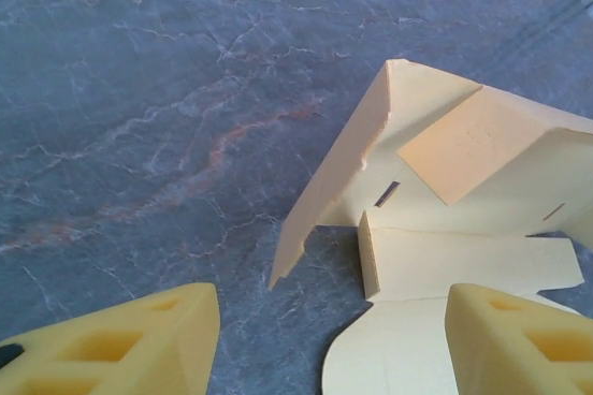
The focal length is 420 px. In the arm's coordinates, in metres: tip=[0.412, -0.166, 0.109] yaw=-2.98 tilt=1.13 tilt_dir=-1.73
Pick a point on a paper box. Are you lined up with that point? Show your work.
Paper box: at (472, 211)
Spot straight below the gripper: (197, 354)
Error right in the image ≈ 0.137 m
Error up in the image ≈ 0.080 m
Image right, in the arm's axes = (cos(yaw), sin(yaw)) = (cos(-2.98), sin(-2.98)) = (-0.987, -0.161)
Image up, in the arm's axes = (-sin(yaw), cos(yaw)) = (0.161, -0.987)
Move = error right * image right + error up * image up = 0.137 * (-0.987, -0.161) + 0.080 * (0.161, -0.987) = (-0.122, -0.101) m
New position = tip + move = (0.412, -0.166) + (-0.122, -0.101) = (0.290, -0.267) m
Distance to move = sqrt((-0.122)^2 + (-0.101)^2) = 0.158 m
Lined up (within 0.02 m)? 0.158 >= 0.02, so no
